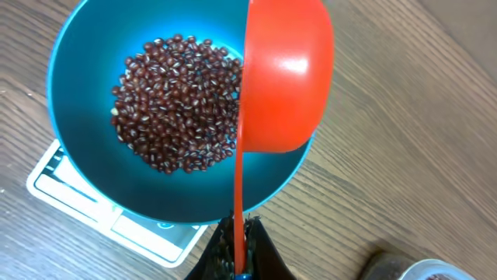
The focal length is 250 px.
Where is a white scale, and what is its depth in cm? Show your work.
Position in the image: (71, 195)
Opposite edges: (37, 163), (191, 250)
Apparent size = √((191 − 37)² + (250 − 163)²) = 177 px
Physical size ≈ 15.2 cm
Distance = focal length × physical size / apparent size = 250 × 15.2 / 177 = 21.5 cm
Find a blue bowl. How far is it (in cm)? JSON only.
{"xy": [78, 71], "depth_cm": 15.9}
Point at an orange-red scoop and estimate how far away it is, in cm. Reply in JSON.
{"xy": [287, 78], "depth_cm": 9.1}
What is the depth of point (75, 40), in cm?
14.9
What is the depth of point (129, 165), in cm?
18.1
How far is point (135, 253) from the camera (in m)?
0.243
